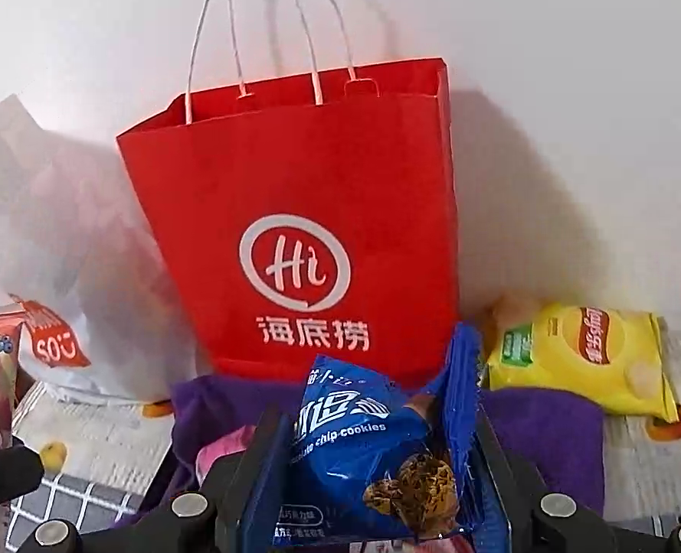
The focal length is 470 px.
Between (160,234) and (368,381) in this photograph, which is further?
(160,234)

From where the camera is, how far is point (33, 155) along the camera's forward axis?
329 millimetres

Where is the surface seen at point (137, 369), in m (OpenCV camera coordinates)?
(-0.198, 0.088, 0.421)

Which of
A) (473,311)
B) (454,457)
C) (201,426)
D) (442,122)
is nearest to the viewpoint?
(454,457)

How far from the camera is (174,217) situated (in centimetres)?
34.0

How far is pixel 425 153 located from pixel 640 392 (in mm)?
274

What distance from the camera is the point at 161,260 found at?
440mm

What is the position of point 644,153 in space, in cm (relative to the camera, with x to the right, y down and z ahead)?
(26.0, -11.0, 33.7)

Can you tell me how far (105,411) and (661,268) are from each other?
1.975ft

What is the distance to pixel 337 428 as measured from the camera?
10.2 centimetres

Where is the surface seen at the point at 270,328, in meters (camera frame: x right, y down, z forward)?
(-0.059, 0.043, 0.388)

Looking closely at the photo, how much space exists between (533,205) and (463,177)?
2.70 inches

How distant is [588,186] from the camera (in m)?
0.368

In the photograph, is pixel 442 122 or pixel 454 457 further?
pixel 442 122

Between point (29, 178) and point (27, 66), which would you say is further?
point (27, 66)

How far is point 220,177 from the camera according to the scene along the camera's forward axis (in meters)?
0.309

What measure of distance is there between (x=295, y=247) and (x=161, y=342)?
187 millimetres

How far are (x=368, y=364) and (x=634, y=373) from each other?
0.232 m

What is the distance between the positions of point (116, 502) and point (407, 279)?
1.027 feet

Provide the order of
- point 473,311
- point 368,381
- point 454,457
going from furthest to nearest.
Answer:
1. point 473,311
2. point 368,381
3. point 454,457

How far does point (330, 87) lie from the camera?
344 mm

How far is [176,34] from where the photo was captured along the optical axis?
1.181 ft

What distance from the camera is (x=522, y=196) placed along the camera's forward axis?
1.276ft
